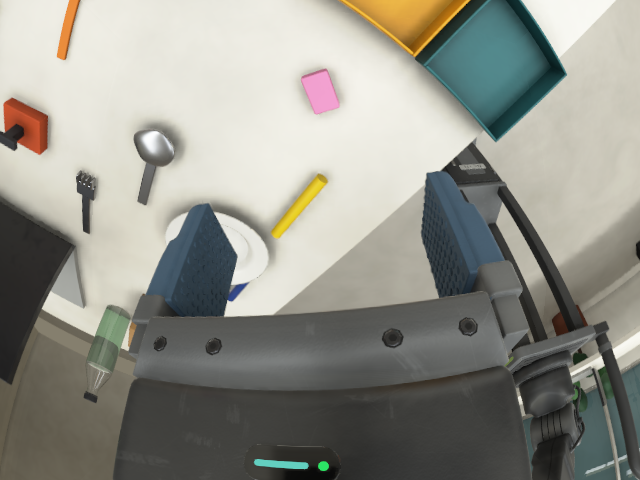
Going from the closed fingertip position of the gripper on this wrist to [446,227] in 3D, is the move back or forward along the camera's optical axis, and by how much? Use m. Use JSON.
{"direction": "back", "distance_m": 0.037}

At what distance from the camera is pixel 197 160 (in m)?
0.315

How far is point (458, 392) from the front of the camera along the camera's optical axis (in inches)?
1.88

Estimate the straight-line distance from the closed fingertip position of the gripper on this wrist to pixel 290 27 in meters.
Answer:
0.201

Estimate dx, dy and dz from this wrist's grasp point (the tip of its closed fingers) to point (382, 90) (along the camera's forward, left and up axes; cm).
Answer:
(12.5, -6.2, 13.8)

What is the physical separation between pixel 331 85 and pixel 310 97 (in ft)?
0.076

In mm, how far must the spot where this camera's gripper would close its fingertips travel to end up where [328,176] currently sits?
213

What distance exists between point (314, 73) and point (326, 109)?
3.8 centimetres

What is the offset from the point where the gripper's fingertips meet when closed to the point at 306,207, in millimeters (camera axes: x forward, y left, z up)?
(237, 17, 32)

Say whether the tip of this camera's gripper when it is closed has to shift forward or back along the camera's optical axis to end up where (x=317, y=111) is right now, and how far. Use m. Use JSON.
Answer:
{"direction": "forward", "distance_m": 0.131}

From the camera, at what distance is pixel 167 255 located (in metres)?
0.103

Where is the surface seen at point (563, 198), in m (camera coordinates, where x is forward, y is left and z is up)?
(1.218, -1.369, 0.233)

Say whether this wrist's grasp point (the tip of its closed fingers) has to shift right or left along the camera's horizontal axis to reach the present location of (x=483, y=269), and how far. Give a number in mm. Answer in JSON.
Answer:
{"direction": "right", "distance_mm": 46}

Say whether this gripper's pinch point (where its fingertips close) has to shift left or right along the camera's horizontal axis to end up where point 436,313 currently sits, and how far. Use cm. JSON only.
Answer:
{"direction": "right", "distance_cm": 2.7}

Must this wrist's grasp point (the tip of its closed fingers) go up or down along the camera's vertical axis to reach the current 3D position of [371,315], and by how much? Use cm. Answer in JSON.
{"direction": "down", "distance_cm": 2.7}

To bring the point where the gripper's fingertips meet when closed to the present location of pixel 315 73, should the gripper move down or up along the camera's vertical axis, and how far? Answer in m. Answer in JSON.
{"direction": "up", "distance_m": 0.143}

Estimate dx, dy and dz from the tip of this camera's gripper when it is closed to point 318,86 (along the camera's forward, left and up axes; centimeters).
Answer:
(11.2, 0.1, 13.2)

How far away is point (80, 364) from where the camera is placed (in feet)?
11.846

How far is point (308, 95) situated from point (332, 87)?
0.078 feet

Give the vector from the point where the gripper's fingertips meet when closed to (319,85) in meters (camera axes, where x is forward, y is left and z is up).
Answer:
(0.111, 0.000, 0.133)
